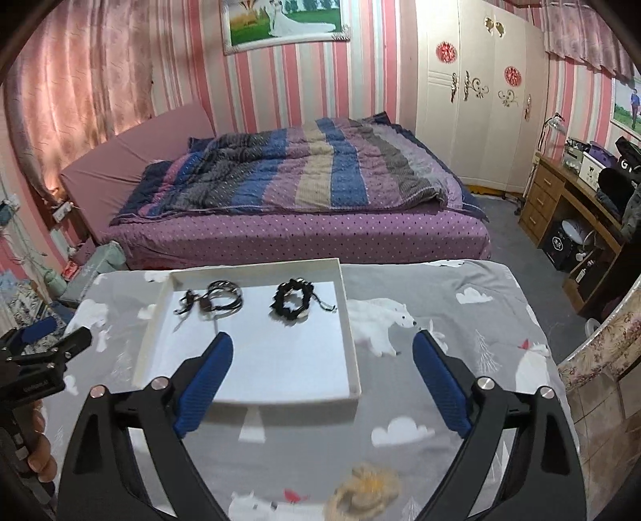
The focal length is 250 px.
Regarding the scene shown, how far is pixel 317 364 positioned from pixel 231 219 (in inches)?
37.29

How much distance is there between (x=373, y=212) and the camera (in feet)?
3.429

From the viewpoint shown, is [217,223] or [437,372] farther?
[217,223]

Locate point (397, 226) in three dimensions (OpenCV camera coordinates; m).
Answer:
(0.324, -0.155, 1.006)

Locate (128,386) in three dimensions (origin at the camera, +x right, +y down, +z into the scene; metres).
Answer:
(-0.321, 0.205, 0.277)

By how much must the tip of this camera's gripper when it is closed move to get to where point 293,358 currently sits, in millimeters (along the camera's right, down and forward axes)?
(-40, 100, 203)

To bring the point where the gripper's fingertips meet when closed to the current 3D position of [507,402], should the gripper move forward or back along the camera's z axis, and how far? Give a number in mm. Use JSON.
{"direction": "back", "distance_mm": 74}

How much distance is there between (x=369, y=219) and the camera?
40.61 inches

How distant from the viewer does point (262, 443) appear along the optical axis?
0.243 meters

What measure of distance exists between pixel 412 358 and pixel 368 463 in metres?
0.161

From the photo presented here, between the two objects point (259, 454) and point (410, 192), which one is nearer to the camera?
point (259, 454)

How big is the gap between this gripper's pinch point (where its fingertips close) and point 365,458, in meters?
0.227

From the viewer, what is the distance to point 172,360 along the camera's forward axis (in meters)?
0.323

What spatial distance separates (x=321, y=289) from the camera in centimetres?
42.2

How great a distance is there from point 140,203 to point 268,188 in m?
0.887

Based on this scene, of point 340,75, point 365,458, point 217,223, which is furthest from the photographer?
point 340,75

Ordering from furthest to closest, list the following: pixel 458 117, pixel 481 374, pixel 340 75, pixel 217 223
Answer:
pixel 340 75 > pixel 458 117 > pixel 217 223 > pixel 481 374

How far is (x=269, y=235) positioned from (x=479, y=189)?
7.796 feet

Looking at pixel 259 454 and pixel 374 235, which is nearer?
pixel 259 454

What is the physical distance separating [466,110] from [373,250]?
187.3cm

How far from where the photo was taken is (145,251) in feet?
3.691

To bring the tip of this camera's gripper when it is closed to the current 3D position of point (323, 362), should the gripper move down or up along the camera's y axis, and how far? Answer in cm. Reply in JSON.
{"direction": "down", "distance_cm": 10.3}

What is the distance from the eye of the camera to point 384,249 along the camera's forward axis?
105.2 cm

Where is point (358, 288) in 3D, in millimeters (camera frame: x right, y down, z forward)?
(64, 44, 420)

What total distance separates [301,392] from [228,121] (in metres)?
3.020

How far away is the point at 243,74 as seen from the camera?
203.2 centimetres

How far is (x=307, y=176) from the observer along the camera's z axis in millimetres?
1249
